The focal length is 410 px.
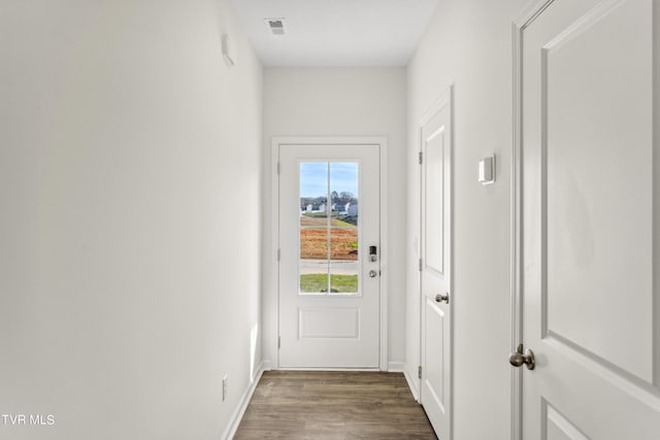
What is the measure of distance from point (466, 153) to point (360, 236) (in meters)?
1.71

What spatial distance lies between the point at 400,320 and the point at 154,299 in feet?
8.34

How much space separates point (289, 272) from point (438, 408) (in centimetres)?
166

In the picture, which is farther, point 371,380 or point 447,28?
point 371,380

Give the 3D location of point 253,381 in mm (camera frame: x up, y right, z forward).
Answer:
(-1257, -597, 3193)

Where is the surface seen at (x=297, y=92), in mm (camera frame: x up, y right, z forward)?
(1120, -285, 3604)

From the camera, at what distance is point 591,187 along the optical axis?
1.02 metres

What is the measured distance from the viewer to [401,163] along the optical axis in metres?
3.59

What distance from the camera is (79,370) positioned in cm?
103

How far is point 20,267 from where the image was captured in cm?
83

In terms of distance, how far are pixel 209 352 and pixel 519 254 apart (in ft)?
5.10

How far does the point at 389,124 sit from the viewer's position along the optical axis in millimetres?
3600

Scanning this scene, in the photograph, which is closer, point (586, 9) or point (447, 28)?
point (586, 9)

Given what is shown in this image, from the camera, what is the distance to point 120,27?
3.98 ft

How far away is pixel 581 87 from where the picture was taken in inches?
41.5

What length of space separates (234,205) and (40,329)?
68.2 inches

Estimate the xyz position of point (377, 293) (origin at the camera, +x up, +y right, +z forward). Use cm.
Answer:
(-64, 42, 360)

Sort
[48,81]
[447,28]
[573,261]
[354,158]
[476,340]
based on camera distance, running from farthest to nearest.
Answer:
[354,158] > [447,28] > [476,340] > [573,261] > [48,81]

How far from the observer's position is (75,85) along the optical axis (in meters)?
1.00

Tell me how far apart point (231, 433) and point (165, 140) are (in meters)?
1.85

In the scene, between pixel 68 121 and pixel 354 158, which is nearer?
pixel 68 121

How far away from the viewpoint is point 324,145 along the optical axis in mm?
3596

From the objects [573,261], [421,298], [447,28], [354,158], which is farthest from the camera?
[354,158]
